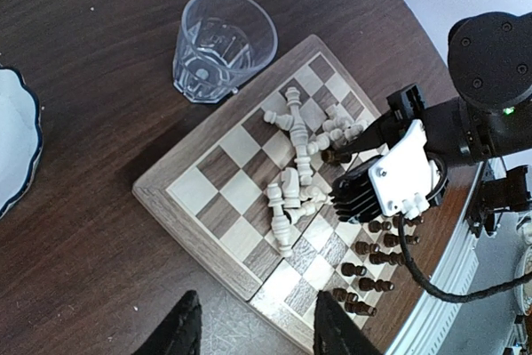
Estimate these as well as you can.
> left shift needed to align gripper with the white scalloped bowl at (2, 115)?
Yes.
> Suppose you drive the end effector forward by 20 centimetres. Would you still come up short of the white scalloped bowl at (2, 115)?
No.
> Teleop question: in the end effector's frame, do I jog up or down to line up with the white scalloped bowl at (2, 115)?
up
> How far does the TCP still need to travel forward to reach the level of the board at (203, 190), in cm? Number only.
15.4
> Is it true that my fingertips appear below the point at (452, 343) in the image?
No.
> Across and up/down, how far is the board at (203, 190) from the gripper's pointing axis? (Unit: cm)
left by 4.8, down by 5.0
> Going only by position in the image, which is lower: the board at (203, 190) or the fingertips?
The fingertips.
